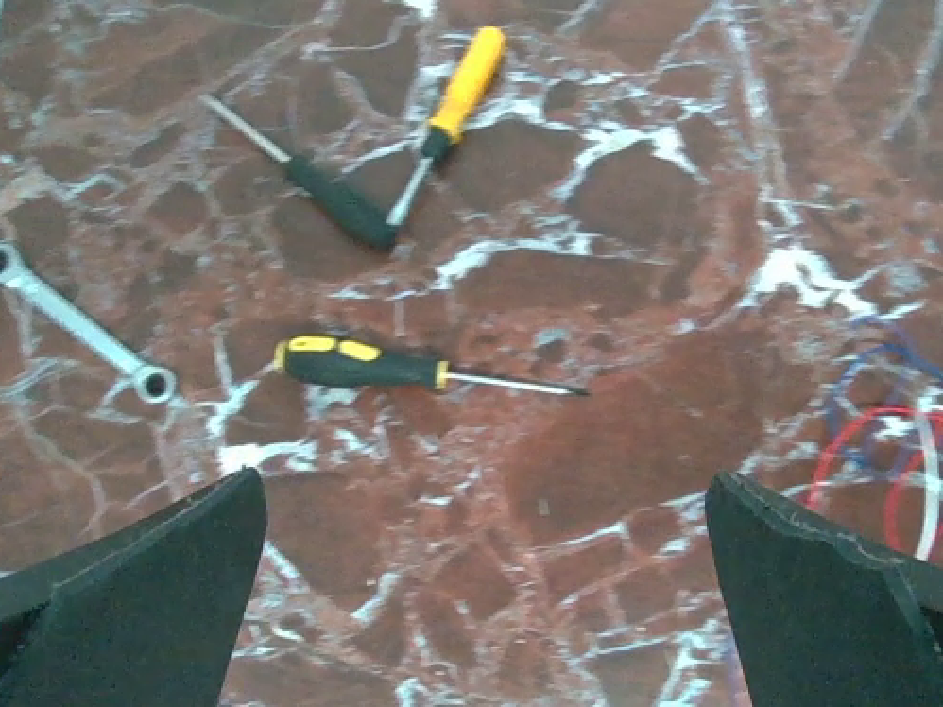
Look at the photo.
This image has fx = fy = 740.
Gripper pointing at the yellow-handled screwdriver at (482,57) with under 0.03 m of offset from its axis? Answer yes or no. No
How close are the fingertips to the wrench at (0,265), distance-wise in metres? 0.378 m
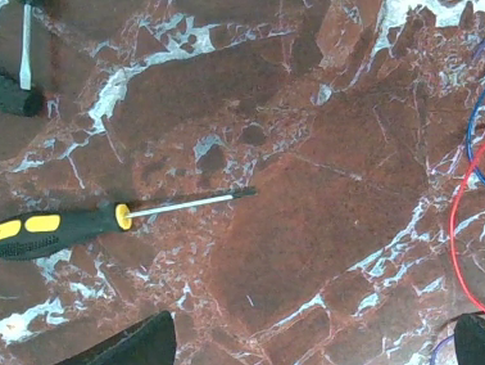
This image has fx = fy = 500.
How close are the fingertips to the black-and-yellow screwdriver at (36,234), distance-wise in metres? 0.194 m
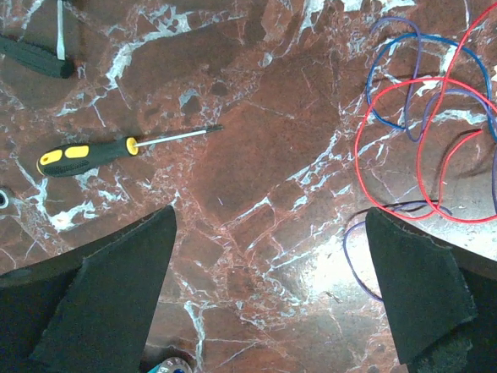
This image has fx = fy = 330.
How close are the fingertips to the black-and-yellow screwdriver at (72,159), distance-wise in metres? 0.193 m
